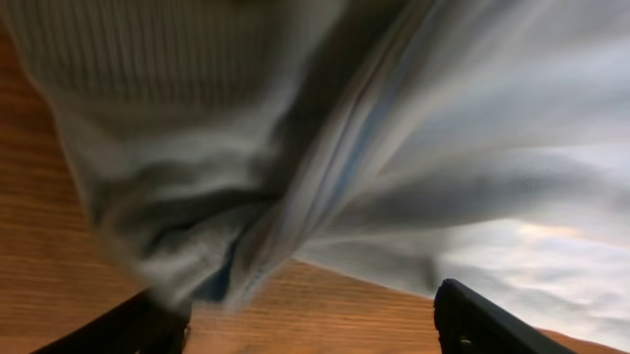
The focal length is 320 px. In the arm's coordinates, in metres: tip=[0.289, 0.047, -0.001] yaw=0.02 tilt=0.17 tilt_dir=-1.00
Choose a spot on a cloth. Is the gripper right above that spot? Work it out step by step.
Cloth: pixel (377, 138)
Spot straight below the gripper: (311, 266)
Offset right in the picture ≈ 0.016 m
Offset up in the picture ≈ 0.047 m
Picture right, in the arm's axes = (cos(yaw), sin(yaw)) = (cos(0.02), sin(0.02)) = (1.000, 0.020)
Picture up, in the arm's axes = (-sin(yaw), cos(yaw)) = (-0.020, 1.000)
Move = offset right · picture right + offset up · picture up = 0.016 · (1.000, 0.020) + 0.047 · (-0.020, 1.000) = (0.015, 0.047) m
Goal = tip + move = (0.289, 0.047) + (0.015, 0.047) = (0.304, 0.094) m
Distance to move = √(0.015² + 0.047²) = 0.049 m
Lined up (within 0.02 m)? 0.049 ≥ 0.02, so no
